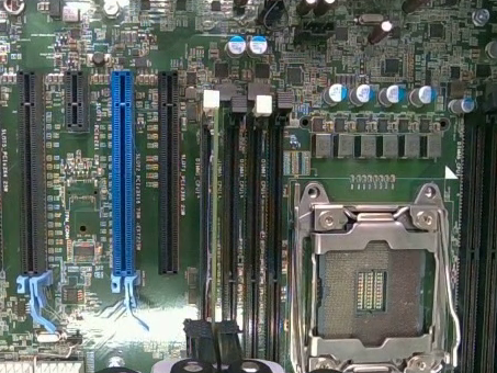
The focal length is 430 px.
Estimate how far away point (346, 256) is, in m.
0.20
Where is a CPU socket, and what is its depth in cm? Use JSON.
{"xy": [374, 315], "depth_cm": 20.6}
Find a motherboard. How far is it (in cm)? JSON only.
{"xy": [119, 169], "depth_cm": 19.3}
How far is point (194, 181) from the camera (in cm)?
20.2
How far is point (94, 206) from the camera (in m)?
0.20
